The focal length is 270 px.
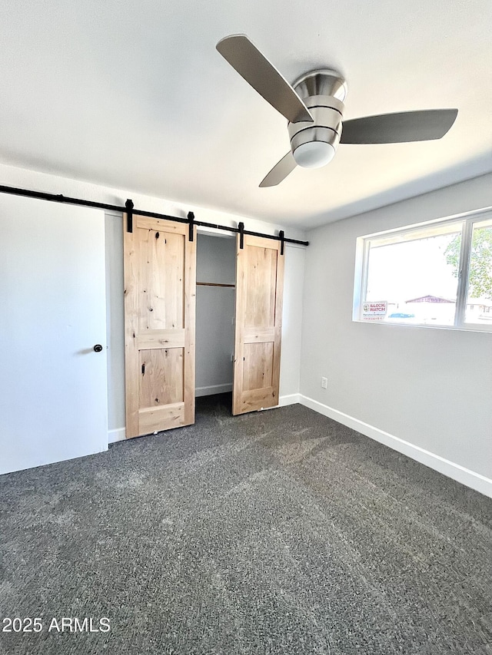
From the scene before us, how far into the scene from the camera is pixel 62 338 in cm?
226

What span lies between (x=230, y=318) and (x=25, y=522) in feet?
10.4

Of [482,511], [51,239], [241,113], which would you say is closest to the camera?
[241,113]

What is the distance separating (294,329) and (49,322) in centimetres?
270

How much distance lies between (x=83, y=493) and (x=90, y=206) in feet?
7.54

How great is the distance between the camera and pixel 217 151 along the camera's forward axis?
5.85 feet

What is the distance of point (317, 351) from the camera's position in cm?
352

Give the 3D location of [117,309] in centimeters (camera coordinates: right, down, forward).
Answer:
(-122, -17, 257)

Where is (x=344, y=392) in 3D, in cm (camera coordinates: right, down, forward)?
(114, 76, 314)

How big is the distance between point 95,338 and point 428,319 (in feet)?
9.81

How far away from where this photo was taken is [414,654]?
1.06 m

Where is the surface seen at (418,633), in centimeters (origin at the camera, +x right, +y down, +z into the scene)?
(72, 128, 113)

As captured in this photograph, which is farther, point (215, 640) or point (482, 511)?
point (482, 511)

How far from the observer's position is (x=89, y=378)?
2383 mm

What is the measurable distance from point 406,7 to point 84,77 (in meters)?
1.32

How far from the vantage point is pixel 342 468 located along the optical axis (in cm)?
229

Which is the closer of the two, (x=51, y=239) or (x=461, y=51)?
(x=461, y=51)

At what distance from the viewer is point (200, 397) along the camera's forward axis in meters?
4.00

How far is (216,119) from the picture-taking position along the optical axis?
4.83ft

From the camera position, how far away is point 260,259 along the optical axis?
3266 mm

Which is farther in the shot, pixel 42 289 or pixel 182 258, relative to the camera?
pixel 182 258

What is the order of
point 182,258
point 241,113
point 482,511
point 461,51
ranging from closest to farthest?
point 461,51, point 241,113, point 482,511, point 182,258

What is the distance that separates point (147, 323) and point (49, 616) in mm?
1993
